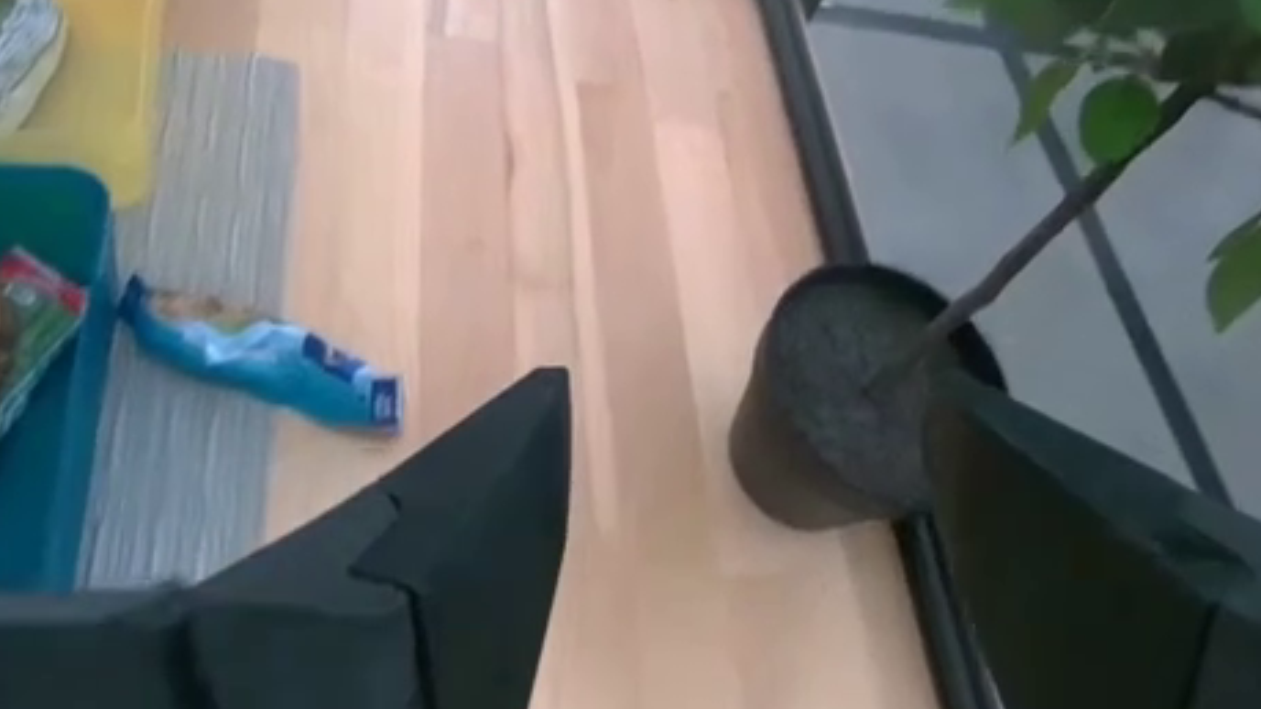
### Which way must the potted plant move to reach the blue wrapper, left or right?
Left.

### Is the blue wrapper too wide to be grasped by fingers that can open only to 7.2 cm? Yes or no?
No.

